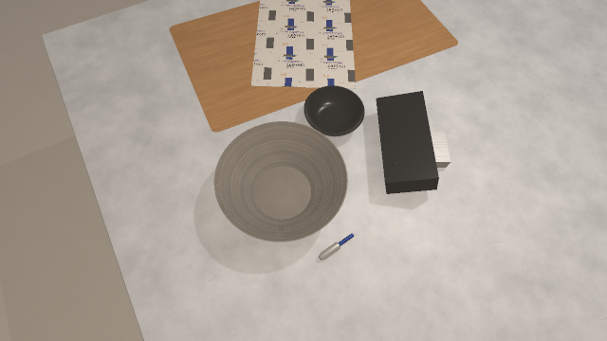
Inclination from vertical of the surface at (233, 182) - 42°
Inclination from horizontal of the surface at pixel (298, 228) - 49°
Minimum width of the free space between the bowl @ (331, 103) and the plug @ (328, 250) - 171 mm
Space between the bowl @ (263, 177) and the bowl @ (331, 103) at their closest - 36 mm
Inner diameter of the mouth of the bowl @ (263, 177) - 200 mm
